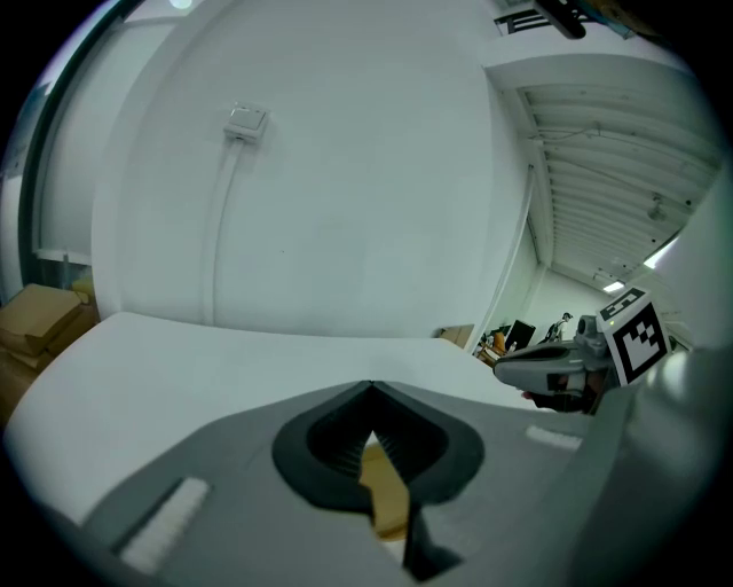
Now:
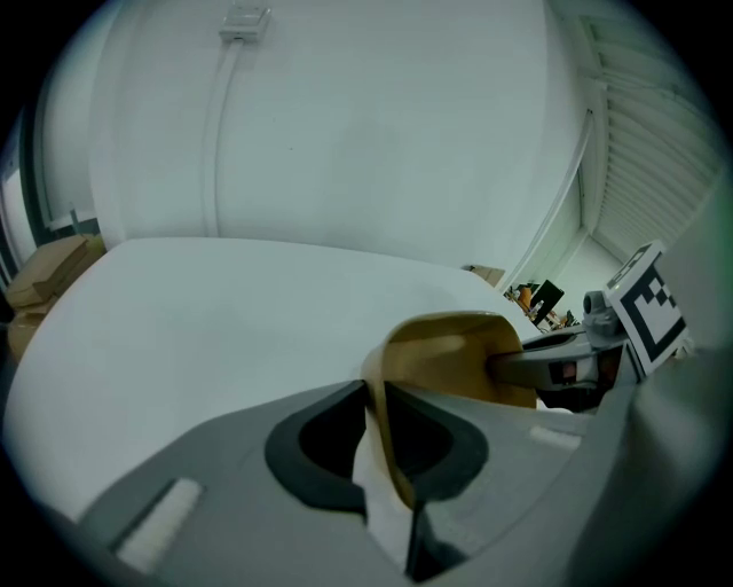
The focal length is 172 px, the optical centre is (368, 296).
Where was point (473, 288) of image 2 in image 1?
[444, 354]
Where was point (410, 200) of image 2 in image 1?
[382, 286]
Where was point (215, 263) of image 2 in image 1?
[219, 358]
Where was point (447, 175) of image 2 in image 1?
[411, 261]
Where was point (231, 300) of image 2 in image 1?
[242, 398]
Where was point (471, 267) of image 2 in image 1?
[441, 331]
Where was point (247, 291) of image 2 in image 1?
[254, 389]
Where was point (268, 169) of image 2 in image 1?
[262, 268]
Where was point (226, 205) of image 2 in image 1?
[222, 298]
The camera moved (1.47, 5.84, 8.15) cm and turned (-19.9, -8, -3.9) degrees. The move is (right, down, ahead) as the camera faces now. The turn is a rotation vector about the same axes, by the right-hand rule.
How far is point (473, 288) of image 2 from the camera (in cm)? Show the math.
In image 1: (444, 354)
Lens distortion: too large to triangulate
Estimated depth: about 48.7 cm
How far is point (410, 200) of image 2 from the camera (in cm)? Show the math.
In image 1: (382, 286)
Lens distortion: too large to triangulate
Estimated depth: about 48.4 cm
